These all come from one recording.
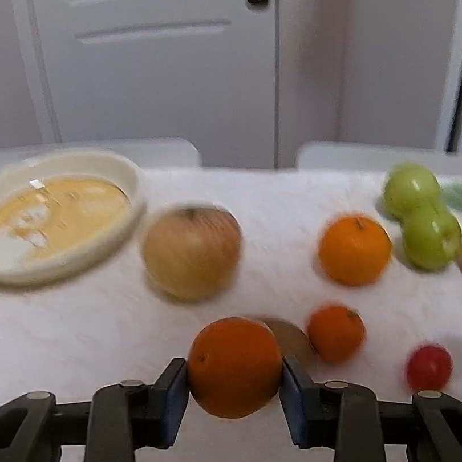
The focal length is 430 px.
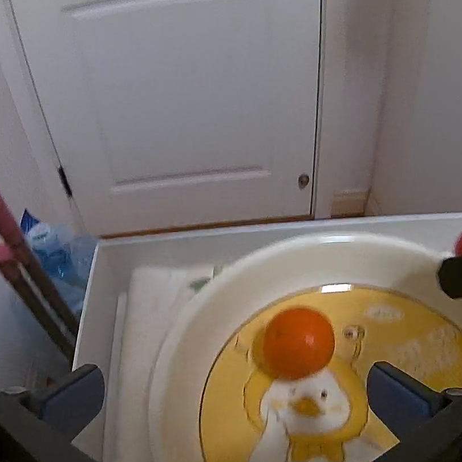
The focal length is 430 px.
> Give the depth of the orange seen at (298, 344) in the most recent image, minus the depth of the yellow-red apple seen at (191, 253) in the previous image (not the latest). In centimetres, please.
-7.7
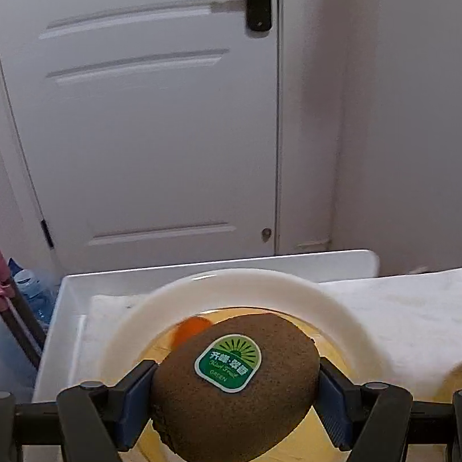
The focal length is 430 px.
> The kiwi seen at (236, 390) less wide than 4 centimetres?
no
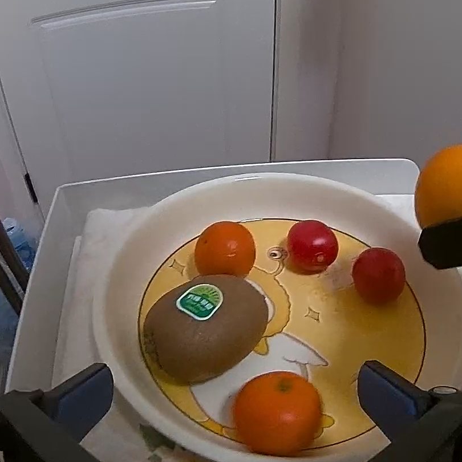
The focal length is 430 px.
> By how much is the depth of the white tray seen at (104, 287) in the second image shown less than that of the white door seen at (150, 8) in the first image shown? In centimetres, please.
82.8
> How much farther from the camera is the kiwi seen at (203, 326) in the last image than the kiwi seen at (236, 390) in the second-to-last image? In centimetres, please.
6.6
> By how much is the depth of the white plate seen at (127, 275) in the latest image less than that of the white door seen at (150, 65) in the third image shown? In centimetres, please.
78.3
